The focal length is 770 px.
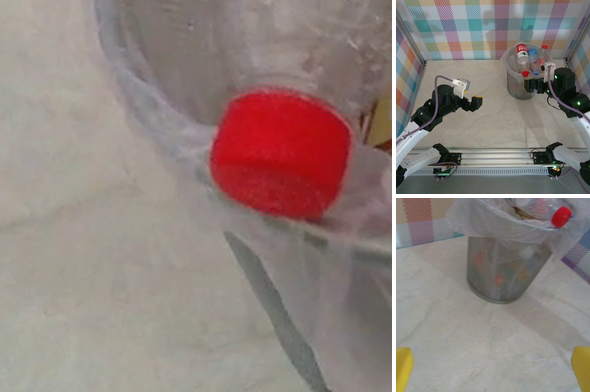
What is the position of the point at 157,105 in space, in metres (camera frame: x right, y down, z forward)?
(-0.011, -0.026, 0.220)

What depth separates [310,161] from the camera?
17.1cm

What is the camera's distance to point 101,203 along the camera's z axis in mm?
552

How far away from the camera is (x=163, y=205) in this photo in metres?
0.54

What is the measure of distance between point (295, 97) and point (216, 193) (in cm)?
3.9

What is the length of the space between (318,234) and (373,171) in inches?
0.85

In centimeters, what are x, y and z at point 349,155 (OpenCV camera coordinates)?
(3.6, -1.0, 18.0)

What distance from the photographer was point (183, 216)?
20.94 inches

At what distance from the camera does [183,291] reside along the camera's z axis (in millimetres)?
503

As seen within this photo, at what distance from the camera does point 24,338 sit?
50.9 cm

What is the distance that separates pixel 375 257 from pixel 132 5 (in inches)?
4.89

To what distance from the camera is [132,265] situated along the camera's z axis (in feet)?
1.71

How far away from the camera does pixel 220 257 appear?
51.0 centimetres

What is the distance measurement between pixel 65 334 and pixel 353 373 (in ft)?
1.06

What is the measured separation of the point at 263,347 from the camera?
1.548 ft

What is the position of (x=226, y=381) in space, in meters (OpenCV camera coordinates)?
(0.019, 0.109, 0.467)
